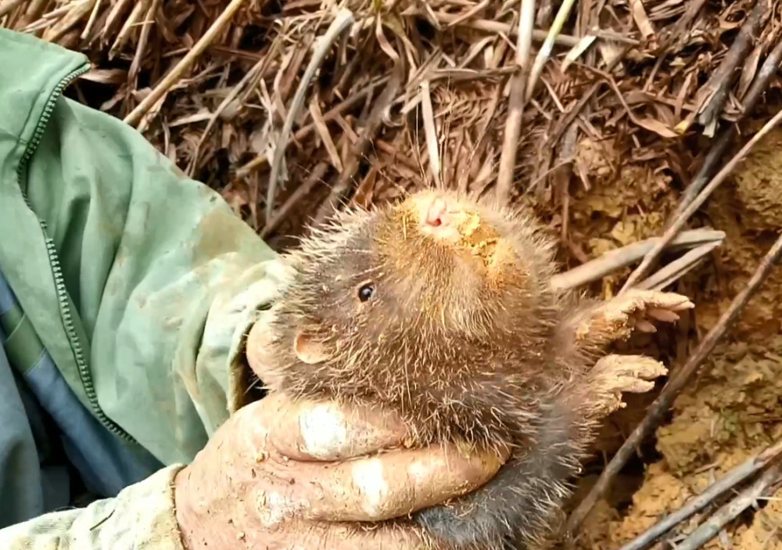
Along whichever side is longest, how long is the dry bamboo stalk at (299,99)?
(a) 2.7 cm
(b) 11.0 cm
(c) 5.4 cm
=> b
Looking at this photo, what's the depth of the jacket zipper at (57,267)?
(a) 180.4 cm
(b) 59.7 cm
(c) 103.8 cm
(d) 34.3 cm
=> b
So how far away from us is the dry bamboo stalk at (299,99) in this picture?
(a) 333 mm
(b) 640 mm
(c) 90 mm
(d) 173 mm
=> b
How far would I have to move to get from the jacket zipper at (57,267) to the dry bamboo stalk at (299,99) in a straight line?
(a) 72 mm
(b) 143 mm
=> b
